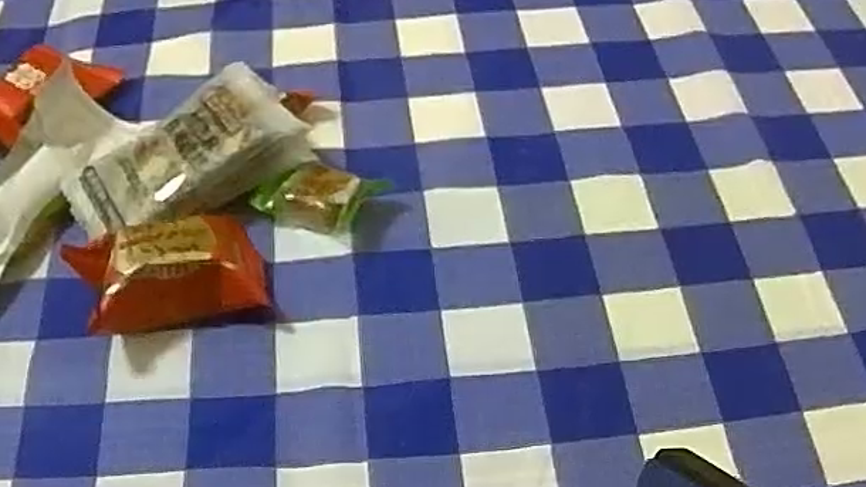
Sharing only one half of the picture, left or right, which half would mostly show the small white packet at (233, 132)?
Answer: Left.
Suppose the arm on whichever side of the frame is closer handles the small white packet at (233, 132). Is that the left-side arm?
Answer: Yes.
